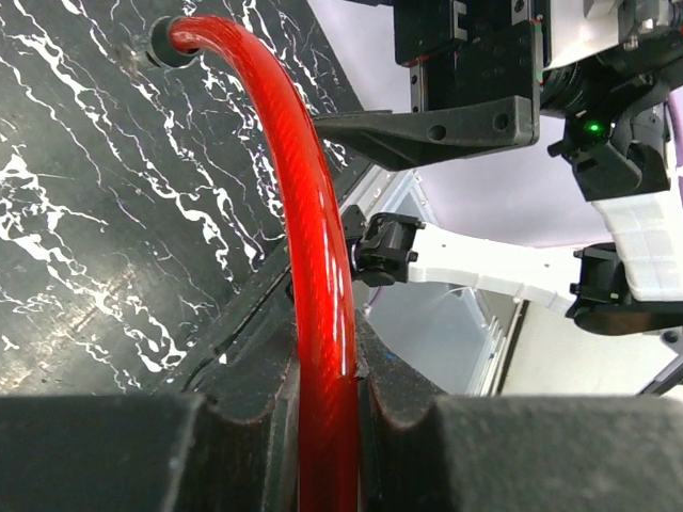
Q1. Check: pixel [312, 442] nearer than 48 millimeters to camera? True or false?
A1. false

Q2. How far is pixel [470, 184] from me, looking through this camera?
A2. Pixel [470, 184] lies at roughly 839 millimeters from the camera.

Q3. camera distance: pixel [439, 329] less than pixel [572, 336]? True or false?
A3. true

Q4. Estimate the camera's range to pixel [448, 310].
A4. Pixel [448, 310] appears at a camera distance of 937 millimeters.

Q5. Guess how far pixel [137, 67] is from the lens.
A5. The distance from the camera to pixel [137, 67] comes out to 485 millimeters.

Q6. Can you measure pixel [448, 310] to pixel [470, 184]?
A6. Measured in 3D, the distance from pixel [448, 310] to pixel [470, 184] is 261 millimeters.

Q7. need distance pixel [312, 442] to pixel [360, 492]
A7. From pixel [312, 442] to pixel [360, 492] it is 14 millimeters.

